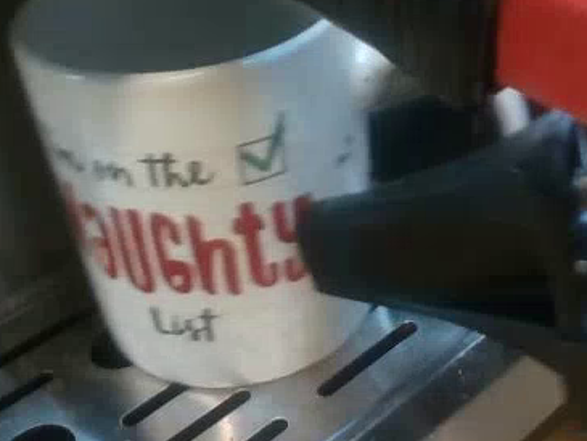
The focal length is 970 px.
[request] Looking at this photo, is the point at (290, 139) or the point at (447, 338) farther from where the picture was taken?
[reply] The point at (447, 338) is the farther one.
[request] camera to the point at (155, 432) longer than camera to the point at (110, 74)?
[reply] yes
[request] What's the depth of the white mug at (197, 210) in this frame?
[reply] That's 226 mm.
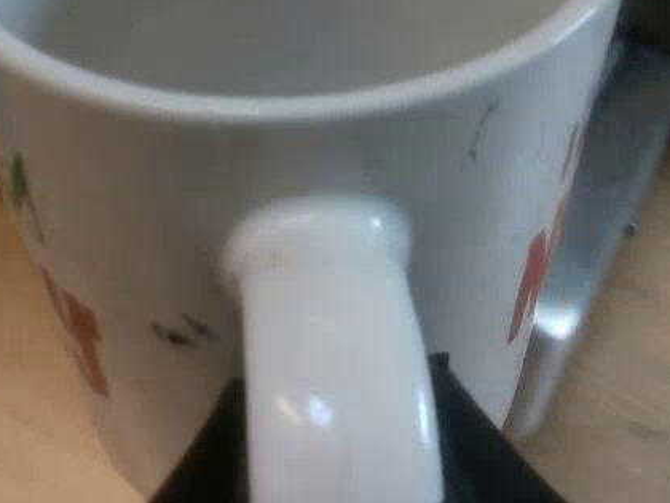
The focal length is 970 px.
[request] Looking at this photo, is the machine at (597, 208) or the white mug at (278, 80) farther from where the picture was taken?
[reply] The machine is the farther one.
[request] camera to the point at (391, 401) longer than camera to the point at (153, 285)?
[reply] no
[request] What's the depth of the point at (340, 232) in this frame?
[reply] That's 94 mm.
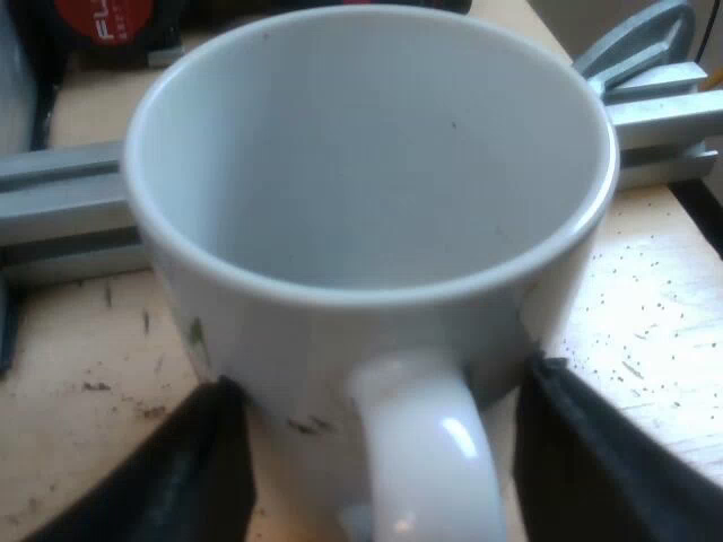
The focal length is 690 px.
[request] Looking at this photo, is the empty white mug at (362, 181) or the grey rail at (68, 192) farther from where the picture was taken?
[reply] The grey rail is the farther one.
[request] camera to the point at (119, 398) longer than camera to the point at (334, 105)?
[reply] yes
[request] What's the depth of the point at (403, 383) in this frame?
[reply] That's 93 mm.
